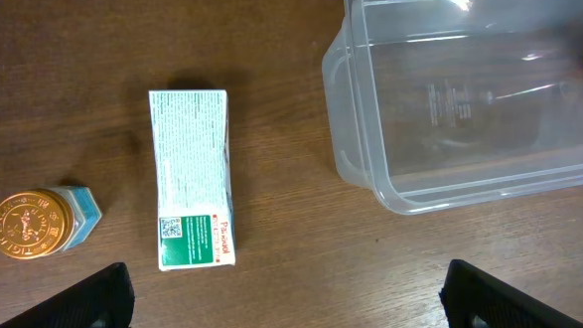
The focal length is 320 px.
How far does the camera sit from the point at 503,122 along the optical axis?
28.9cm

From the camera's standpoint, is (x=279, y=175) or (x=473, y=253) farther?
(x=473, y=253)

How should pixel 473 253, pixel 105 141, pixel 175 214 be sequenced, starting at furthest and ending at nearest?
pixel 473 253, pixel 105 141, pixel 175 214

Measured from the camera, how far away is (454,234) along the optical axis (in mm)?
280

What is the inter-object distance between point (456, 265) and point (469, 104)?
9.37 inches

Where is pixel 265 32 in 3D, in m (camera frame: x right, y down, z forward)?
(-0.021, -0.105, 0.257)

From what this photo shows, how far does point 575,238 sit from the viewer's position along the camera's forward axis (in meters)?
0.300

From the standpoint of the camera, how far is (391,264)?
269 millimetres

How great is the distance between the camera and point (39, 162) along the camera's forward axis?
0.744 feet

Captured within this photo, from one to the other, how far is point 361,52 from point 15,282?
0.274m

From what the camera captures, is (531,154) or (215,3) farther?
(531,154)

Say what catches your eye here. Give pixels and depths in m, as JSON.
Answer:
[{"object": "gold-lidded jar", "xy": [32, 224], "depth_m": 0.179}, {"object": "white-and-green carton", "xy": [193, 179], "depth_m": 0.214}]

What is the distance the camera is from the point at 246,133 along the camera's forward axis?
0.826 ft

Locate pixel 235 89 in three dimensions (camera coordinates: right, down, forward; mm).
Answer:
(-43, -58, 251)

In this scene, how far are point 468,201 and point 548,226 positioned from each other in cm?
19.3

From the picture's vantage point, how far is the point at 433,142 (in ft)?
0.911

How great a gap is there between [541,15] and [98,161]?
0.381 m

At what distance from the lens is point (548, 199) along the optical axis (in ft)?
0.973
